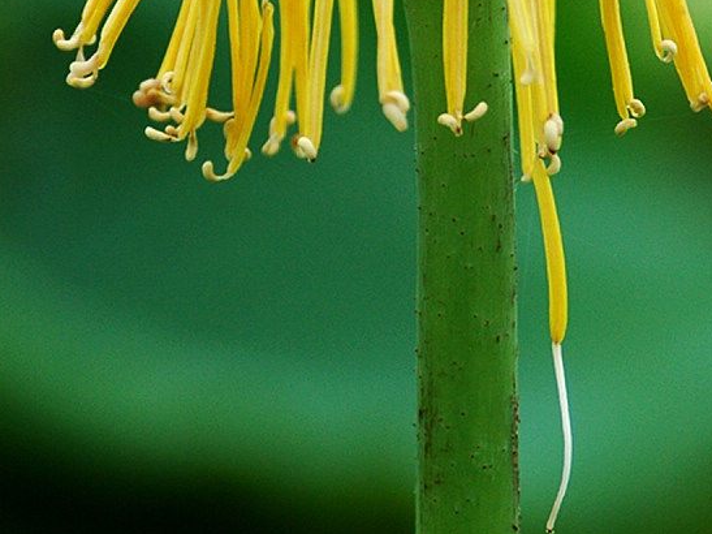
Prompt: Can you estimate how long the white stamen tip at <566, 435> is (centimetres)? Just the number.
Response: 1.6

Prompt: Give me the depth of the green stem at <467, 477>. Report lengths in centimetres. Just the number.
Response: 17.9

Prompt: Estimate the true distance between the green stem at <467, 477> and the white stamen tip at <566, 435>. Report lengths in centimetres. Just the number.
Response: 1.3

